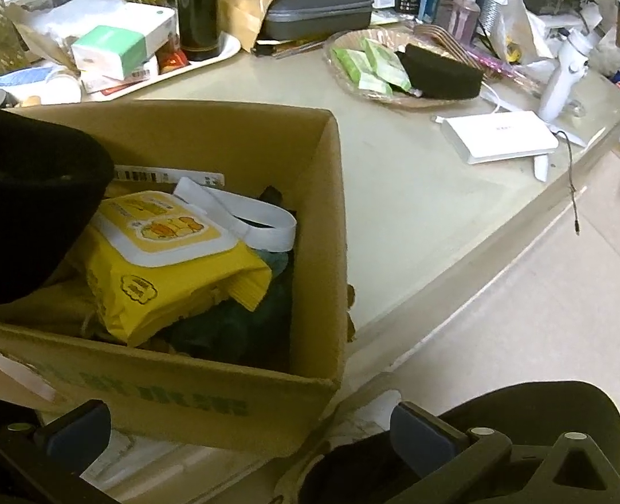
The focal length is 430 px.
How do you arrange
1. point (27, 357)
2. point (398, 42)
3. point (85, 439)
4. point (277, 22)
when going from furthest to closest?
point (398, 42), point (277, 22), point (27, 357), point (85, 439)

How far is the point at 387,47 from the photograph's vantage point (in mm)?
694

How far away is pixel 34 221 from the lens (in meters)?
0.154

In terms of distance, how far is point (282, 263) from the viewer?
0.879 feet

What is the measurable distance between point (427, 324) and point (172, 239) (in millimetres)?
384

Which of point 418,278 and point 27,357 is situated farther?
point 418,278

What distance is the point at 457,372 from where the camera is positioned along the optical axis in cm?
85.5

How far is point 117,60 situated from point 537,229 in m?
0.645

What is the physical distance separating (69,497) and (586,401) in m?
0.248

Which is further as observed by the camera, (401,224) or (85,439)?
(401,224)

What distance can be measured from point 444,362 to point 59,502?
0.900 meters

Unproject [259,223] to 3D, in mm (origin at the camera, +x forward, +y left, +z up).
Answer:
(277, 32, 19)

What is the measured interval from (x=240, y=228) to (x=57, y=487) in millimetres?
214

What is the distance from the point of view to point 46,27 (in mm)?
530

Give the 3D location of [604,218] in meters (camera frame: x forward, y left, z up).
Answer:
(1.161, -0.966, 0.136)

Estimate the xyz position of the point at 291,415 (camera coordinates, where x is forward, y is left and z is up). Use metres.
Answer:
(0.185, 0.007, -0.074)

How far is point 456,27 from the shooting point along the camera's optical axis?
2.435 ft

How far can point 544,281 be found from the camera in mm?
1045

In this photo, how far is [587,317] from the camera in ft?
3.257

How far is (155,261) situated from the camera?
7.41 inches

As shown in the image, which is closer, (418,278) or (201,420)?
(201,420)

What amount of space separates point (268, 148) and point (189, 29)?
43.7 cm

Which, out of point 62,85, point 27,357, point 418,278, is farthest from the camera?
point 62,85
